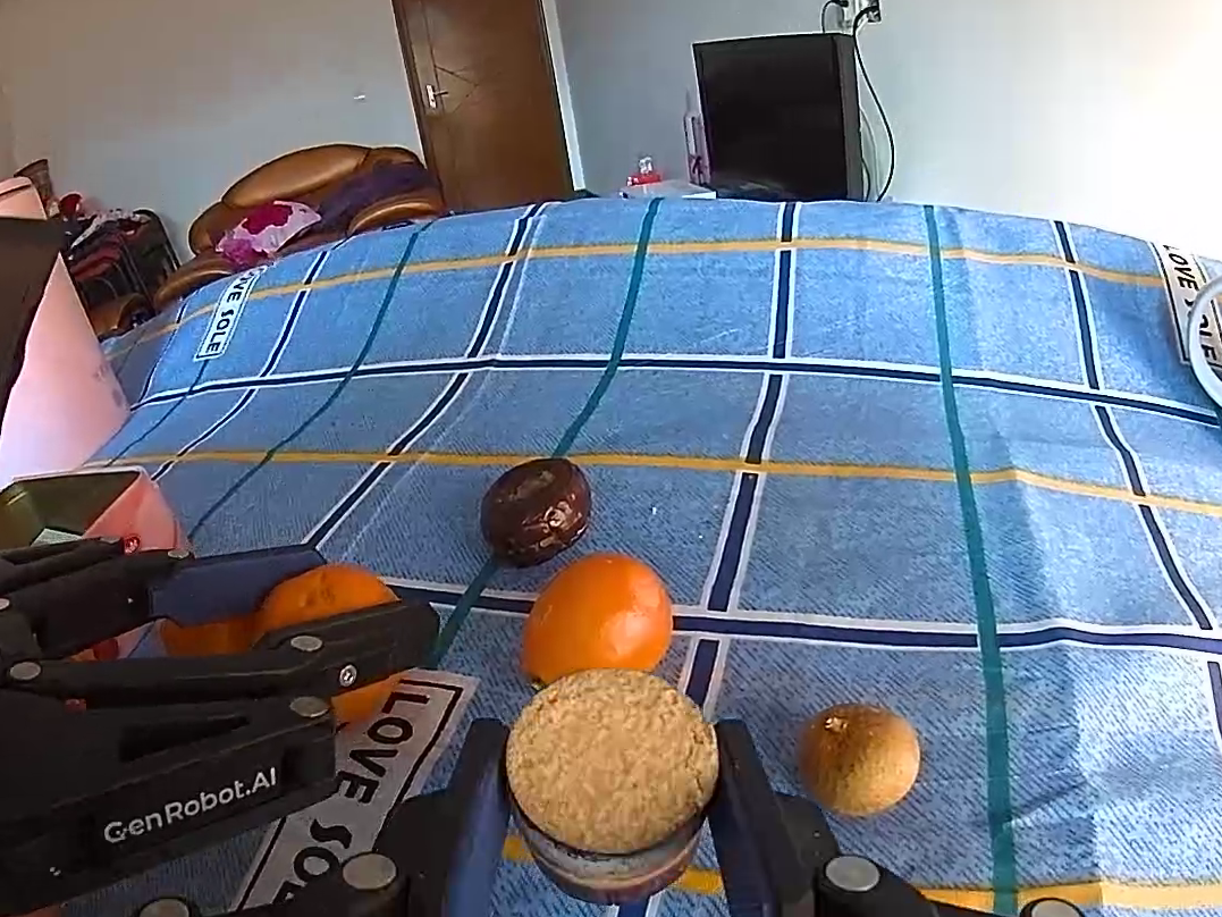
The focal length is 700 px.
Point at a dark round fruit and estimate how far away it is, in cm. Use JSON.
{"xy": [534, 512], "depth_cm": 21.6}
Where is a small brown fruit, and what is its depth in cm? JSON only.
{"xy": [862, 753], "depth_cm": 13.3}
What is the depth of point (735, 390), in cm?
29.3
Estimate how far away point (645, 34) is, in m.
2.333
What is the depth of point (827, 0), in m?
1.258
